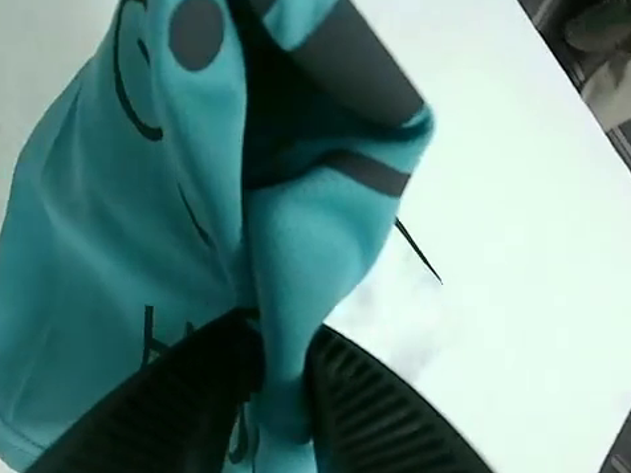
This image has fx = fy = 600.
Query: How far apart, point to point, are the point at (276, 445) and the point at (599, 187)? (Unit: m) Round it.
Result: 0.43
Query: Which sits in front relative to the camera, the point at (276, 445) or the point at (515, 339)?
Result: point at (276, 445)
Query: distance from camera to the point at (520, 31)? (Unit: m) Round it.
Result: 0.43
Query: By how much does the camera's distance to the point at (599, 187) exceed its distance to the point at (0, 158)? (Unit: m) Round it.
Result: 0.20
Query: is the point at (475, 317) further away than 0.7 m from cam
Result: no
